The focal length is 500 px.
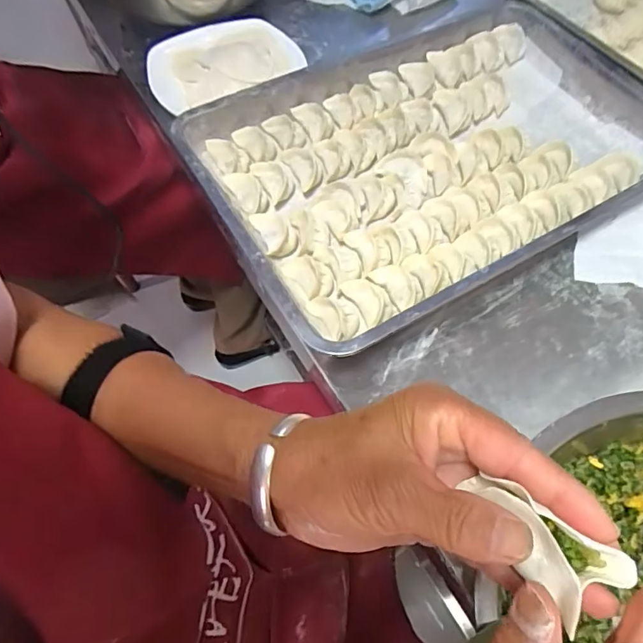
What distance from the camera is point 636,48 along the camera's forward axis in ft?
2.131

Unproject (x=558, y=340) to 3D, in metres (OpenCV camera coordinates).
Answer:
(0.229, 0.019, 0.453)

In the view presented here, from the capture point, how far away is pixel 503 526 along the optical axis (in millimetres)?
178

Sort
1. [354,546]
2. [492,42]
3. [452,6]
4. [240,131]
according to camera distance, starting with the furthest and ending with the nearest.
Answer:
[452,6] → [492,42] → [240,131] → [354,546]

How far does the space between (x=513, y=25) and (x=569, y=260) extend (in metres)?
0.373

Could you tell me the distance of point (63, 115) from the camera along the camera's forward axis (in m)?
0.727

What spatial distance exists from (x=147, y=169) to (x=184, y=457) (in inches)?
22.28

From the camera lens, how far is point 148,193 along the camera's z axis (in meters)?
0.726

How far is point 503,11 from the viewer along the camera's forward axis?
0.681m

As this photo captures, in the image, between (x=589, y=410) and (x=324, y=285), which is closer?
(x=589, y=410)

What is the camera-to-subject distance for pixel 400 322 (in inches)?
16.47

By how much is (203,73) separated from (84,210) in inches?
9.04

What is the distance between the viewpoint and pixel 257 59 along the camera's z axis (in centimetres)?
70.0

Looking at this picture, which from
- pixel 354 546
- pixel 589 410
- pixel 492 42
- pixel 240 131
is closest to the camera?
pixel 354 546

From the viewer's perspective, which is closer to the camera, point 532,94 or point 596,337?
point 596,337

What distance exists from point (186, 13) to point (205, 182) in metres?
0.348

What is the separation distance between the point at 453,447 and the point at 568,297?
34.6 cm

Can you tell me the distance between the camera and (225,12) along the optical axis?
747 mm

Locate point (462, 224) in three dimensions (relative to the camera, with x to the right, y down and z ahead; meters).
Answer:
(0.148, -0.099, 0.509)

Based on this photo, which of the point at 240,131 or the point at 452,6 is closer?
the point at 240,131

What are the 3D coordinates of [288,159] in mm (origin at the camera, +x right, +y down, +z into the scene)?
(-32, -181, 592)

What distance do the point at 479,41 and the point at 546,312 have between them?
0.421m

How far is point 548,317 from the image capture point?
469 mm
